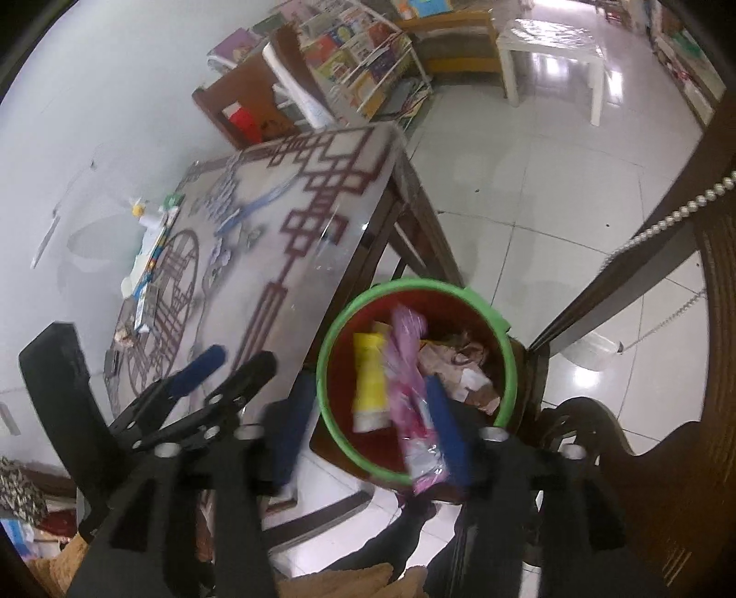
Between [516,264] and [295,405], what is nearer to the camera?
[295,405]

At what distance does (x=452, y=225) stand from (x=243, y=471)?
116.2cm

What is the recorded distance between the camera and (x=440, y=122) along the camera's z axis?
1299 millimetres

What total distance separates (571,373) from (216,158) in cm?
128.4

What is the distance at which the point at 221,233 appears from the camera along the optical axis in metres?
0.465

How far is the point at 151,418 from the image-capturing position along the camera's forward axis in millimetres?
141

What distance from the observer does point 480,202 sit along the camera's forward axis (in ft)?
3.474

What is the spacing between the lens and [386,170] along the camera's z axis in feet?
1.153

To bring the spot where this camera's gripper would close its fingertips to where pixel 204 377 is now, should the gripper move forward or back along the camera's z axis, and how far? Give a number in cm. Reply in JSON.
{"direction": "forward", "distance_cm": 6.6}

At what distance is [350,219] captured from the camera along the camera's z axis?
0.331 metres

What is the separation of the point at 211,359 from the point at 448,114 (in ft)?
5.590

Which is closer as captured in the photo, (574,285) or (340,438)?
(340,438)

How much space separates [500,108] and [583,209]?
0.804 metres

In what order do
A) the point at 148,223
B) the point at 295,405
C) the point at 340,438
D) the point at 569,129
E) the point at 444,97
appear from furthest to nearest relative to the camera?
the point at 444,97, the point at 569,129, the point at 148,223, the point at 340,438, the point at 295,405

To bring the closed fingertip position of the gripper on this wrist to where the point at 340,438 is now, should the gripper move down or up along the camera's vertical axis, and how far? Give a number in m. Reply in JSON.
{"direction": "down", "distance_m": 0.121}

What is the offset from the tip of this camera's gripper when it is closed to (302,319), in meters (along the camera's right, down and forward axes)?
(-0.078, -0.026, 0.196)

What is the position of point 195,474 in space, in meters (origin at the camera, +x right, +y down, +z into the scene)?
(-0.050, 0.047, 0.060)

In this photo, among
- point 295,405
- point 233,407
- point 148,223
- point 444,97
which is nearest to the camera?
point 295,405

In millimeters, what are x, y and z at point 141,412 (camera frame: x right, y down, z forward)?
(-151, 68, 134)

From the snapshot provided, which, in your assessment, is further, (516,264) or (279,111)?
(516,264)

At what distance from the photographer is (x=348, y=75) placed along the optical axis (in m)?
0.937

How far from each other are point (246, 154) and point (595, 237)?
1184mm

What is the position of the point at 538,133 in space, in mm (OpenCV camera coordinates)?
(849, -884, 1013)

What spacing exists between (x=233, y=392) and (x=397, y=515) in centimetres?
100.6

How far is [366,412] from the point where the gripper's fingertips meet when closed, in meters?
0.221

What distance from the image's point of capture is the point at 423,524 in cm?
70.1

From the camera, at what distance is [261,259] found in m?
0.375
